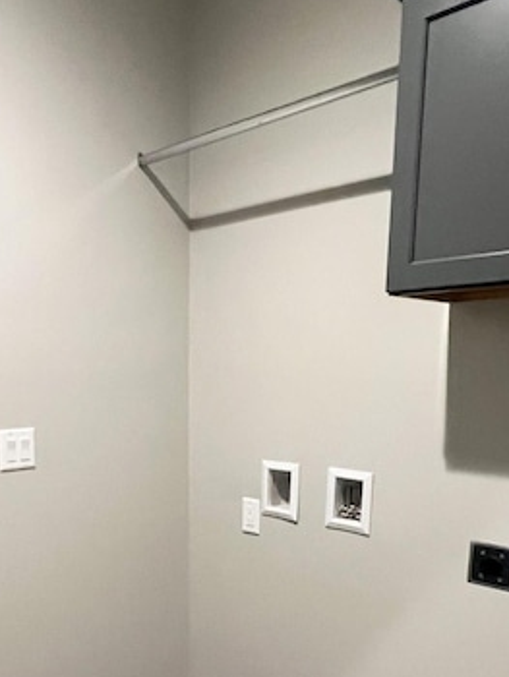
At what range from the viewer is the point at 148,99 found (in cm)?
247

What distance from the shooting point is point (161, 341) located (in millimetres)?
2452

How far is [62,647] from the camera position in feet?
6.59

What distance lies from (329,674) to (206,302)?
1410 millimetres

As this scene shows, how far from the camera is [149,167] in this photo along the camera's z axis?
8.05ft

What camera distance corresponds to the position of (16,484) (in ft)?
6.31

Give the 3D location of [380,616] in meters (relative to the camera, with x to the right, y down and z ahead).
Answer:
(0.40, 0.89, 1.98)

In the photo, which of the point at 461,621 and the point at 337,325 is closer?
the point at 461,621

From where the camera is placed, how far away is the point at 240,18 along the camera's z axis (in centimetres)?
249

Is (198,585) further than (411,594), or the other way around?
(198,585)

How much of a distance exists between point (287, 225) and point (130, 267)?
21.5 inches

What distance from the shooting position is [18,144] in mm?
2053

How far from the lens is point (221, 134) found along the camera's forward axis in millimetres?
2146

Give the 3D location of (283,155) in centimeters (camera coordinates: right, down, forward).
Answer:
(7, -55, 233)

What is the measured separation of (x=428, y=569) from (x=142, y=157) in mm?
1649

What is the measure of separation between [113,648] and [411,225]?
171cm

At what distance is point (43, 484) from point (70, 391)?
12.7 inches

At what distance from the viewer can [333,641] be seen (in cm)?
207

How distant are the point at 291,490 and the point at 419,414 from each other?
0.51 meters

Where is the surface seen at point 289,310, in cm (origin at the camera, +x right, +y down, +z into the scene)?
(10, -6, 228)

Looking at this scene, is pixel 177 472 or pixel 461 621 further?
pixel 177 472
